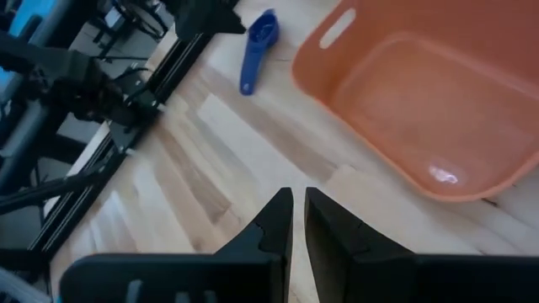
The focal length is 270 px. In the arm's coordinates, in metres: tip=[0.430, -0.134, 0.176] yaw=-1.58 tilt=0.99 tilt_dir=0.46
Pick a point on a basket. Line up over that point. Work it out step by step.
Basket: at (421, 100)
Spot straight below the gripper: (398, 252)
Gap right in the image ≈ 0.051 m
Gap up in the image ≈ 0.138 m
Image right, in the arm's axes = (cos(yaw), sin(yaw)) = (cos(-1.58), sin(-1.58)) = (-0.009, -1.000)
Image up, in the arm's axes = (-sin(yaw), cos(yaw)) = (1.000, -0.009)
Move = gap right * image right + gap up * image up = 0.051 * (-0.009, -1.000) + 0.138 * (1.000, -0.009) = (0.138, -0.052) m
Target = tip + move = (0.430, -0.134) + (0.138, -0.052) = (0.568, -0.186) m
Distance to move = sqrt(0.138^2 + (-0.052)^2) = 0.147 m
Already lined up (within 0.02 m)? 0.147 >= 0.02, so no
